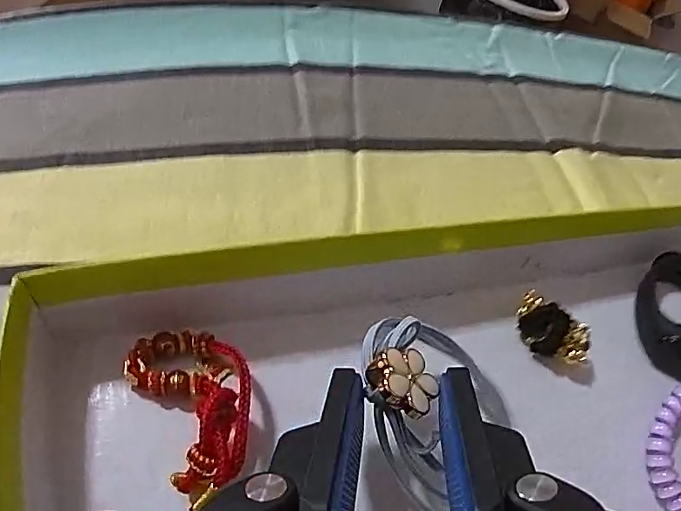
Which of the black wristband at [679, 349] or the flower charm at [398, 376] would a compact lightbox less easily hold for photographing?

the black wristband

Which appears later when sweeping across the photo from left to right, the flower charm at [398, 376] or the black wristband at [679, 349]?

the black wristband

If a divider is placed between the flower charm at [398, 376] and the black wristband at [679, 349], on which side of it in the image does the black wristband at [679, 349] end up, right or left?

right

Suppose you set the black wristband at [679, 349] and the flower charm at [398, 376] one over the other. Which one could be fully concealed beneath the other, the flower charm at [398, 376] or the black wristband at [679, 349]?

the flower charm

